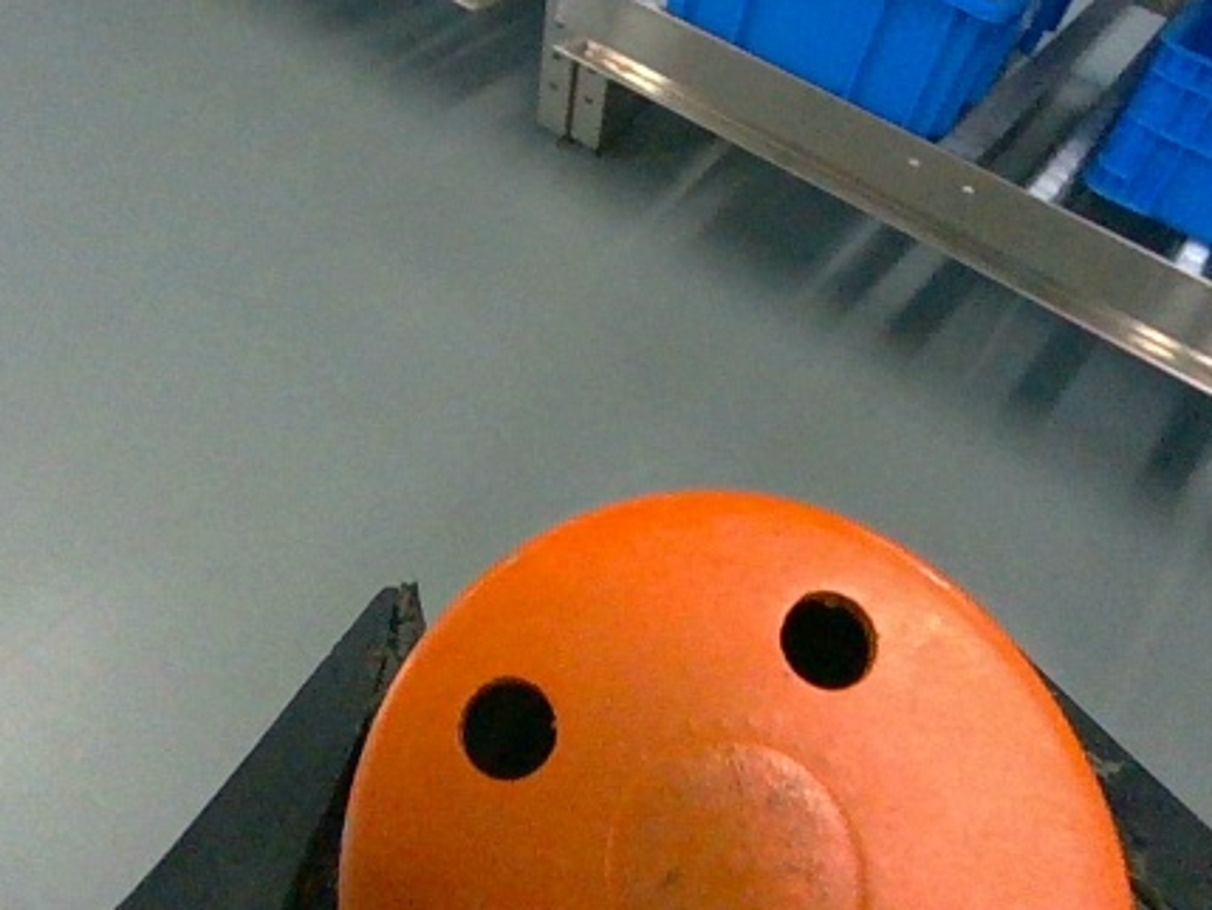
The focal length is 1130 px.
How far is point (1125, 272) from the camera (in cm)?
105.0
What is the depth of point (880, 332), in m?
1.457
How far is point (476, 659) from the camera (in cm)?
7.0
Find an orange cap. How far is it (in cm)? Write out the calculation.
Pixel: (735, 741)
Edges: (371, 729), (1069, 729)
Apparent size = 1069 - 371 = 698 px
Actual size: about 4.3 cm
Depth = focal length * actual size / apparent size = 1130 * 4.3 / 698 = 7.0 cm
